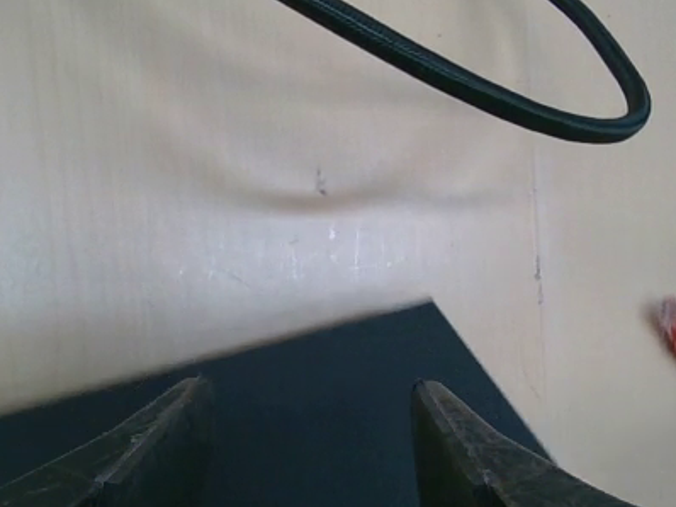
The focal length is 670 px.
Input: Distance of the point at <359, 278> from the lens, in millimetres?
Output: Somewhere near 231 millimetres.
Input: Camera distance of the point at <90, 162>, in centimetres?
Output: It's 19.3 centimetres away.
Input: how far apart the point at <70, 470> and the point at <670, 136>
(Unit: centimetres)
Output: About 31.3 centimetres, straight-line.
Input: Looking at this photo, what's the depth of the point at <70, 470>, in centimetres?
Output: 9.0 centimetres from the camera.
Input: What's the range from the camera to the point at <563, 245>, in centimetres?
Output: 28.0 centimetres or so.
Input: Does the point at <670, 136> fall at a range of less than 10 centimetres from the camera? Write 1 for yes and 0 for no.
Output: 0
